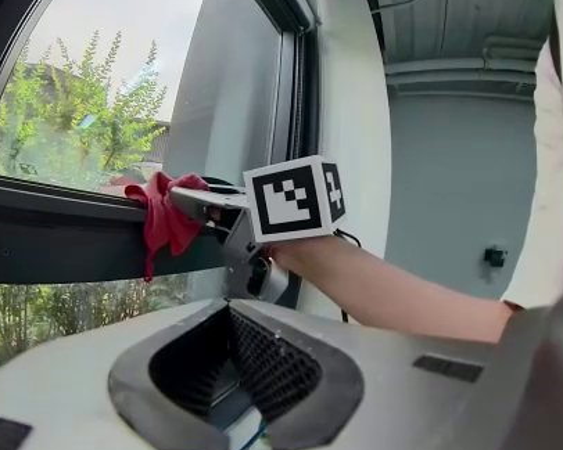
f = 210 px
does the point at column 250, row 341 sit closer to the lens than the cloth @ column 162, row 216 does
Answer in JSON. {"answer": true}
